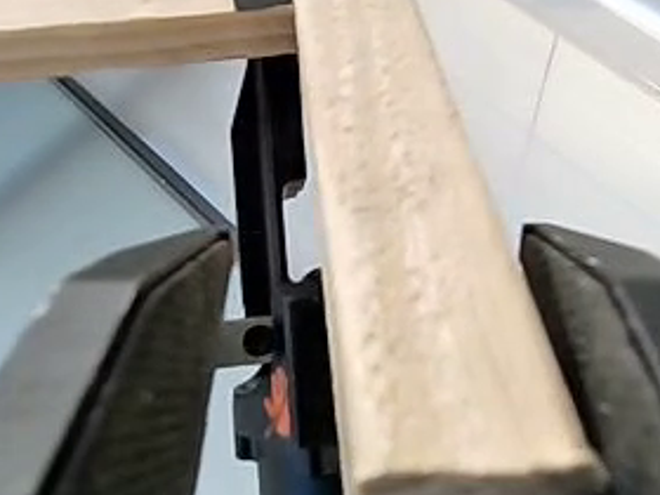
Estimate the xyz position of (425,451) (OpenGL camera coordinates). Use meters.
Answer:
(0.009, -0.019, -0.066)

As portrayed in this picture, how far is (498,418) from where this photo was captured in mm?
68

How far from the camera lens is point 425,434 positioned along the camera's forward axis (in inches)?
2.65

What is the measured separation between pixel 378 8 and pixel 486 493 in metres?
0.080

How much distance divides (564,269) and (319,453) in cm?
11.0

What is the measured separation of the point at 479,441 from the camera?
0.066 meters

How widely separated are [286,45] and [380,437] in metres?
0.102

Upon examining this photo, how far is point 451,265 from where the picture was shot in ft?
0.262

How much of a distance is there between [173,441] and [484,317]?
0.120 ft

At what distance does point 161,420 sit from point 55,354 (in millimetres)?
14

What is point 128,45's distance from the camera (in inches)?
5.74

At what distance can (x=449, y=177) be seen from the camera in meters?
0.089

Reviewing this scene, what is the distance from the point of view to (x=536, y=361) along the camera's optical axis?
72 millimetres

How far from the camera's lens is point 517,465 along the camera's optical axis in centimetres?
6.5

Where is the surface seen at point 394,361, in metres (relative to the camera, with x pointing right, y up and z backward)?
(0.007, -0.011, -0.073)

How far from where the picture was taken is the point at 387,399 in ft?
0.230

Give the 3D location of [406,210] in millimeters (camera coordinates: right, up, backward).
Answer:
(9, 4, -86)
